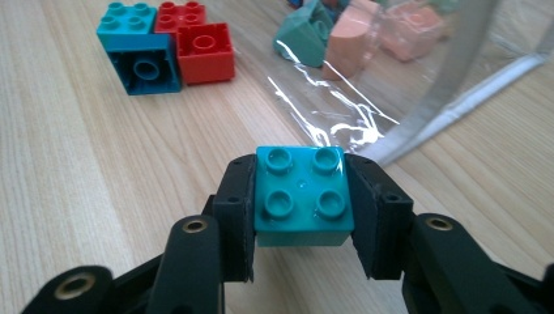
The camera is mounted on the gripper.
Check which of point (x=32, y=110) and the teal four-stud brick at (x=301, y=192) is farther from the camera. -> point (x=32, y=110)
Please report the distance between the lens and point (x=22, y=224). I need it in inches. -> about 5.0 inches
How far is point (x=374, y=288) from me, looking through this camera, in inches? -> about 4.7 inches
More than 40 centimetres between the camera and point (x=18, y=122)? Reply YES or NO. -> NO
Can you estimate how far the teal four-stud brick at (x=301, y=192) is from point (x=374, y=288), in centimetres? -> about 6.0 centimetres
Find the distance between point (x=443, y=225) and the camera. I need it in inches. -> about 2.6 inches
